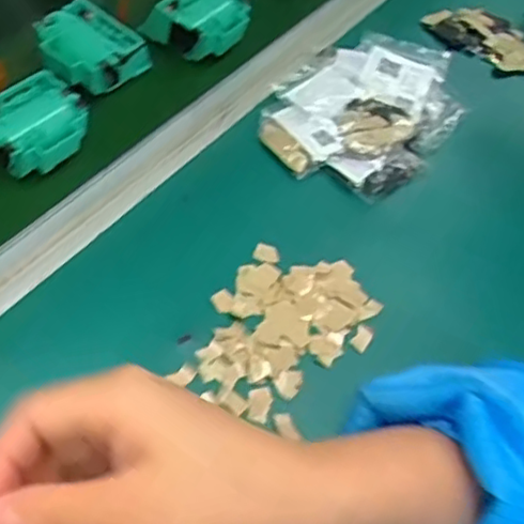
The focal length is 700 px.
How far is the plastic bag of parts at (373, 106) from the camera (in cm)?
60.0
